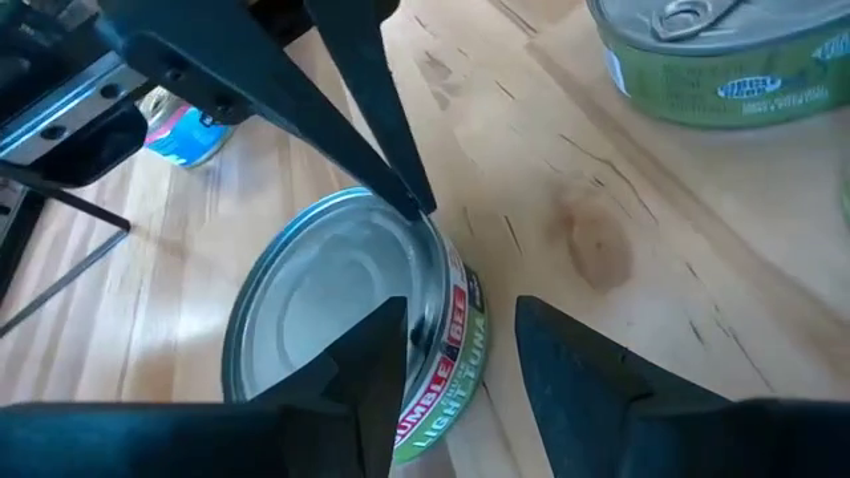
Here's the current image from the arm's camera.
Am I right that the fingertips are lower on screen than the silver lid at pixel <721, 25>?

Yes.

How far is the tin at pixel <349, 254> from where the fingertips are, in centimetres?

5.4 cm.

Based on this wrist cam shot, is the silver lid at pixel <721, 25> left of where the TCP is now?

No.

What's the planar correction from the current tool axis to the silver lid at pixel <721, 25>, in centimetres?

Right by 6.3 cm and up by 7.0 cm.

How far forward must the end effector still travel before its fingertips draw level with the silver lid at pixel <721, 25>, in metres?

0.022 m.

